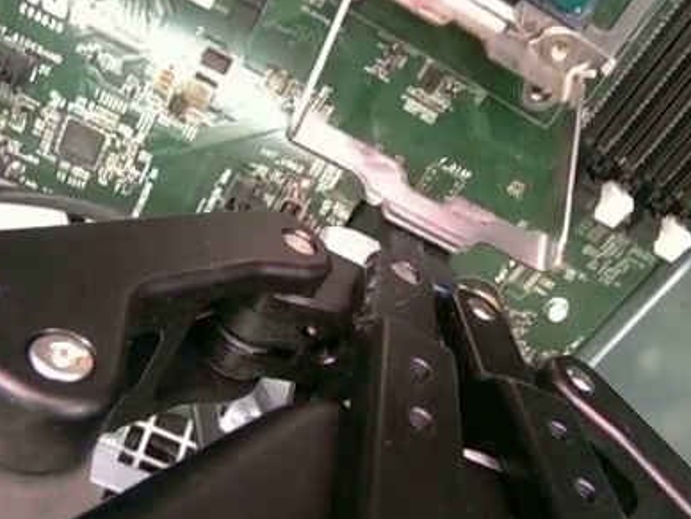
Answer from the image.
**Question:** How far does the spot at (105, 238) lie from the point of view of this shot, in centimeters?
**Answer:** 9.0

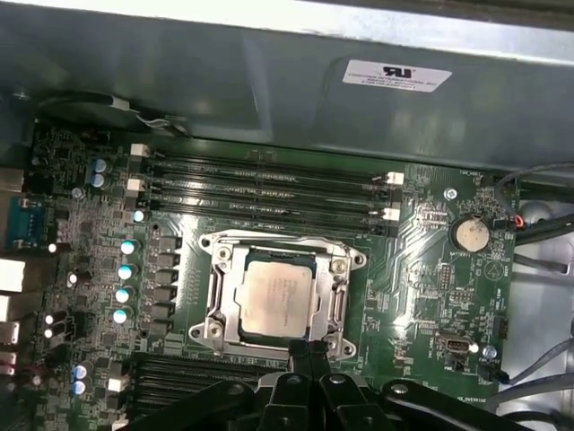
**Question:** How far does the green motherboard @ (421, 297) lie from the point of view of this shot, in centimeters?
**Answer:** 21.8

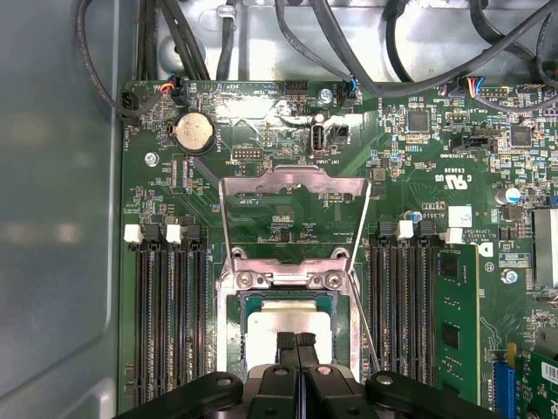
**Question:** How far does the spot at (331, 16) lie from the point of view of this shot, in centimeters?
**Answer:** 13.6

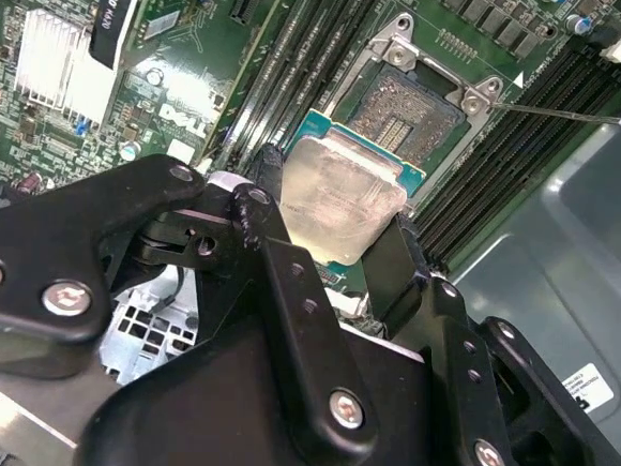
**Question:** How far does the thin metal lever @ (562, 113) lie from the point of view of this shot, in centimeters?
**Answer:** 21.6

